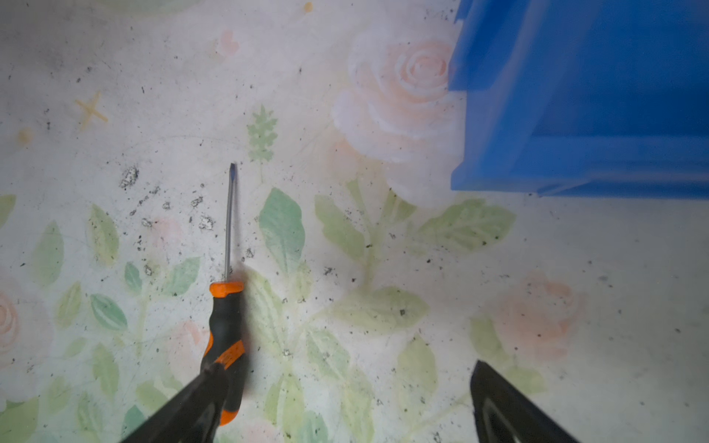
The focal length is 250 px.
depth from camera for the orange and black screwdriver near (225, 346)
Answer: 149 mm
